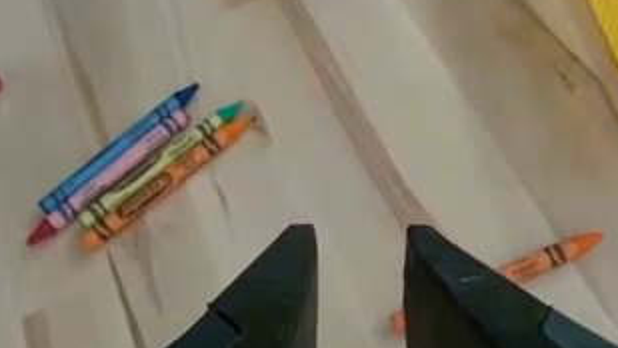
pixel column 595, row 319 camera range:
0.249 metres
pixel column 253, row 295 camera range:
0.079 metres
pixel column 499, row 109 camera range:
0.293 metres
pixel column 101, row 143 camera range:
0.313 metres
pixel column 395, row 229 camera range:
0.275 metres
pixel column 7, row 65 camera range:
0.342 metres
